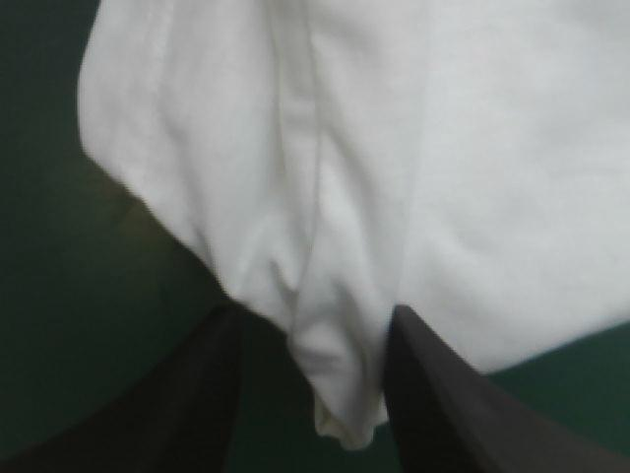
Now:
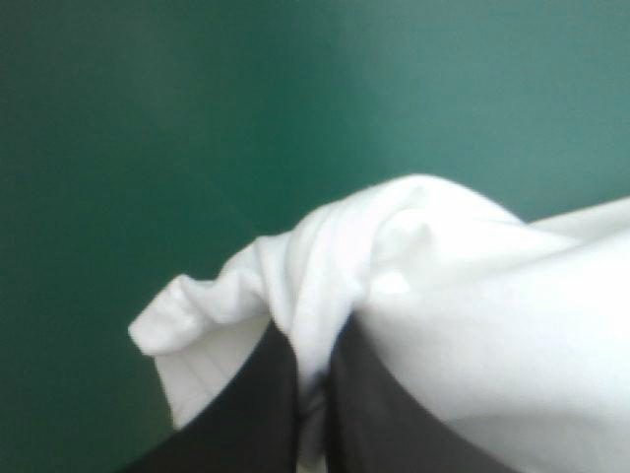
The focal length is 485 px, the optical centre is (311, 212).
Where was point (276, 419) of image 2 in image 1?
on the gripper
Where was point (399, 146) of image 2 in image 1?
out of view
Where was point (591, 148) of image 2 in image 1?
out of view
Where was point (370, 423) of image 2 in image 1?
on the gripper
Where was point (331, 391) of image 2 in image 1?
on the gripper
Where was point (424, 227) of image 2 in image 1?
out of view
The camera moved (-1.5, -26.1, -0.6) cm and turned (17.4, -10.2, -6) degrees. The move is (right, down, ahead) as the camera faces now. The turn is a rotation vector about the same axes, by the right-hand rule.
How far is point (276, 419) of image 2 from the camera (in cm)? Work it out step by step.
Match in image 1: it moves with the camera, so can't triangulate
Depth by eye ≈ 7.1 cm
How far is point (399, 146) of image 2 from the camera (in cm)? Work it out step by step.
Match in image 1: out of view, so can't triangulate
Depth by eye ≈ 14.0 cm
